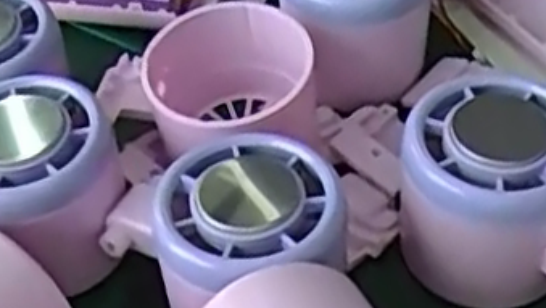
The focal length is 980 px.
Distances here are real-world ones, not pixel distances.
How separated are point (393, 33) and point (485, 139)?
73mm

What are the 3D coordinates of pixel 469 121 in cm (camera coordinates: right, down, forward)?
(5.9, -1.0, 29.7)

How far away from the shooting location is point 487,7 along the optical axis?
1.307 feet

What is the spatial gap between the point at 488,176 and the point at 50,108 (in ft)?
0.45

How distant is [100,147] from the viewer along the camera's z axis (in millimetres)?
301

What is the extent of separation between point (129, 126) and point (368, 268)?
9.7 cm

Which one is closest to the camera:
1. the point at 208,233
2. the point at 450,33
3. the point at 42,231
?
the point at 208,233

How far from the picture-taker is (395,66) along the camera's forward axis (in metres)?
0.37

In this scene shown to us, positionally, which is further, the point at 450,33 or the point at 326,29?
the point at 450,33

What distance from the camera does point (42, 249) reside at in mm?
299

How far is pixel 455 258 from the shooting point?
0.30 meters

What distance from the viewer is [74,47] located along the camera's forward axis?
1.381ft

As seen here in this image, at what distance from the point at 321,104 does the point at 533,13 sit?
10.7 centimetres

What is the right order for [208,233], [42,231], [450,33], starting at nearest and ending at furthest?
[208,233]
[42,231]
[450,33]

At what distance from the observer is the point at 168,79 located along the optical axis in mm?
340

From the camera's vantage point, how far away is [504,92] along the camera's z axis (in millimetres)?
304

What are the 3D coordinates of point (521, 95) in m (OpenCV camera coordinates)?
(0.076, -0.018, 0.303)

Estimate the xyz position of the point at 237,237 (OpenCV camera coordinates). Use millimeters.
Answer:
(-10, 23, 267)

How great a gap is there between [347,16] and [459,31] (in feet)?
0.29

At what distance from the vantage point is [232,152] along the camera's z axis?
0.961 feet

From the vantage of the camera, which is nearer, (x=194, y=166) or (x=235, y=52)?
(x=194, y=166)

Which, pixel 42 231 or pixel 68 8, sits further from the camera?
pixel 68 8

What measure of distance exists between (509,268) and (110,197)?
0.12 metres
